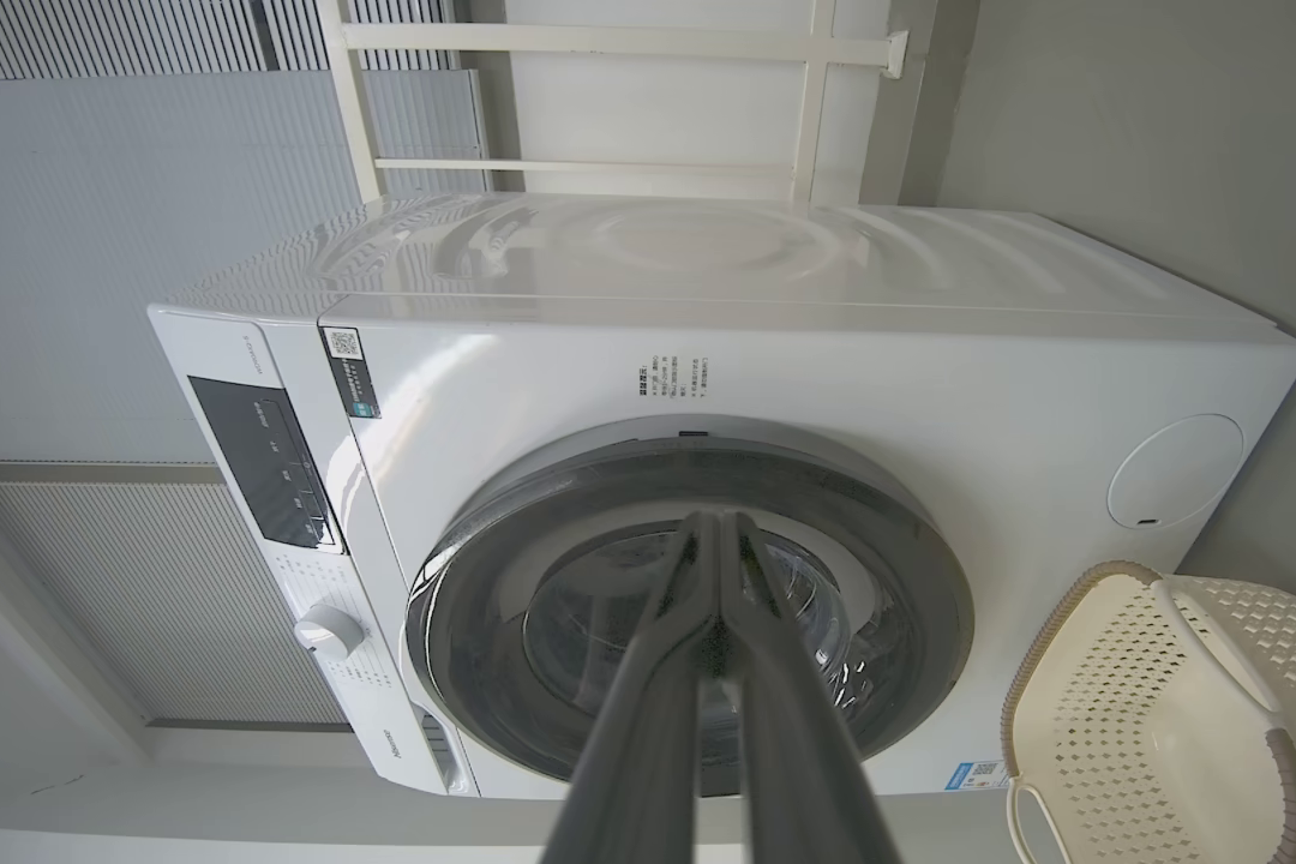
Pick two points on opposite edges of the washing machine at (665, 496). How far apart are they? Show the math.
True size ≈ 75.8 cm
Edges: (234, 496), (1221, 496)
Apparent size = 1221 - 234 = 987 px
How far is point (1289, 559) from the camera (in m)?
0.42
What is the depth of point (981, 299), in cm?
42.0
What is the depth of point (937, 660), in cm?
49.5
